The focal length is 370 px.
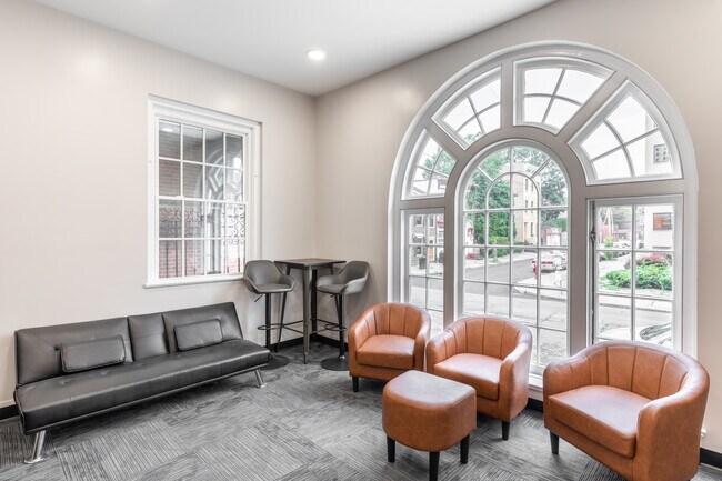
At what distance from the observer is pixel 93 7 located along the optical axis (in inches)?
117

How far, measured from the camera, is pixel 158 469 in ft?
7.38

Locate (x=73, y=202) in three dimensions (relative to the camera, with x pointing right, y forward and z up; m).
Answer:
(-2.40, 3.09, 0.32)

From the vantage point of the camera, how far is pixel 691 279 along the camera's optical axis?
7.79 feet

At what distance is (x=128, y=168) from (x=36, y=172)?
0.65m

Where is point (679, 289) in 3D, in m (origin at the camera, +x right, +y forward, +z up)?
(2.12, 2.46, -0.33)

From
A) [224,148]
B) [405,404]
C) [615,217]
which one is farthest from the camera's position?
[224,148]

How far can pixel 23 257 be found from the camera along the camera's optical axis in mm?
2865

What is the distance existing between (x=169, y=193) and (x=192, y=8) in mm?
1702

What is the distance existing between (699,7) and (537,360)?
2706 mm

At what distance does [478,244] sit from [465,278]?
1.15 feet

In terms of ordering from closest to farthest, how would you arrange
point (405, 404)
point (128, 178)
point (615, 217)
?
point (405, 404) → point (615, 217) → point (128, 178)

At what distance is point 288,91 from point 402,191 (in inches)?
78.6

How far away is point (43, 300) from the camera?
296cm

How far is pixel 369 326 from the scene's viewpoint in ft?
12.0

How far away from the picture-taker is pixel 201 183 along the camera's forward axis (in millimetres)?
3998

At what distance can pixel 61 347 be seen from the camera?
112 inches

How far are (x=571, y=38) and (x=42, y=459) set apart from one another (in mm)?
4675

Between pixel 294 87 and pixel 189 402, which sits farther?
pixel 294 87

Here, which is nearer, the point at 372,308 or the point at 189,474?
the point at 189,474

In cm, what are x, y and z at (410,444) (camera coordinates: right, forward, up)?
(29, 214, -119)

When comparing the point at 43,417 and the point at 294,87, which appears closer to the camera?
the point at 43,417

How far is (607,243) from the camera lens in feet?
9.14
